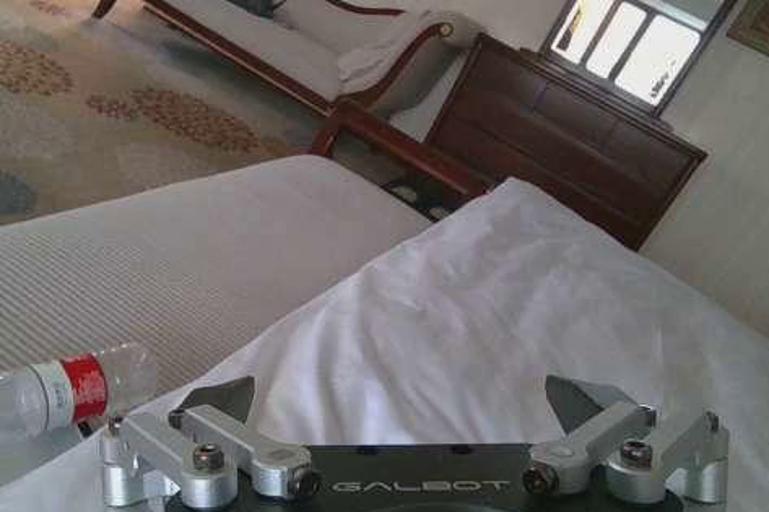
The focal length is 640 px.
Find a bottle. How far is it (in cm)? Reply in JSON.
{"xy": [23, 403], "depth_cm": 56.1}
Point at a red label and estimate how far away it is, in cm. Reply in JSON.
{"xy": [83, 371], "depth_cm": 59.9}
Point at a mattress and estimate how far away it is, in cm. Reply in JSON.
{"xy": [186, 267], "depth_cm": 96.2}
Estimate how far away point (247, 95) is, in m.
3.505
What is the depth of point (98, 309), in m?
0.789
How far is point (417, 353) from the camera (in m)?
0.675
